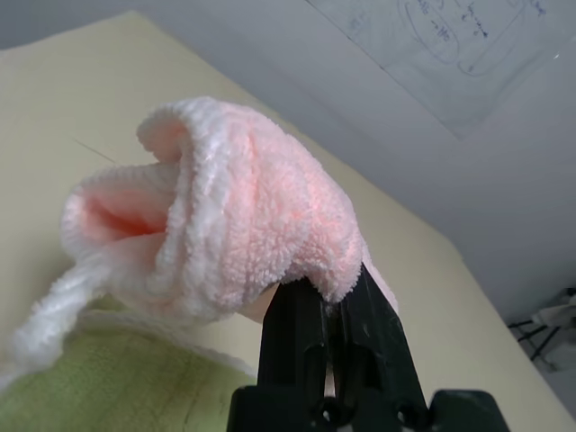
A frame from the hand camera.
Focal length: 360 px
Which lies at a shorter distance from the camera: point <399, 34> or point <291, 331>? Point <291, 331>
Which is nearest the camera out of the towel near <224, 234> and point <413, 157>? The towel near <224, 234>
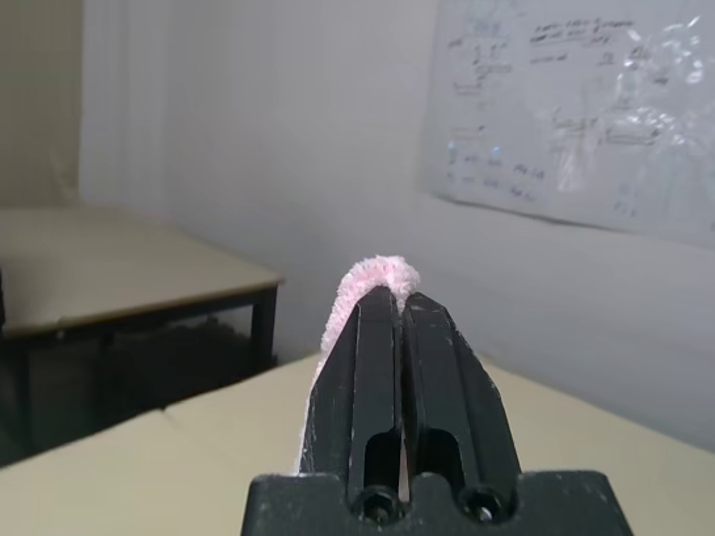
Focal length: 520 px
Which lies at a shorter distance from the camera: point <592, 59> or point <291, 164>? Point <592, 59>
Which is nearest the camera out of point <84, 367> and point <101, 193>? Point <84, 367>
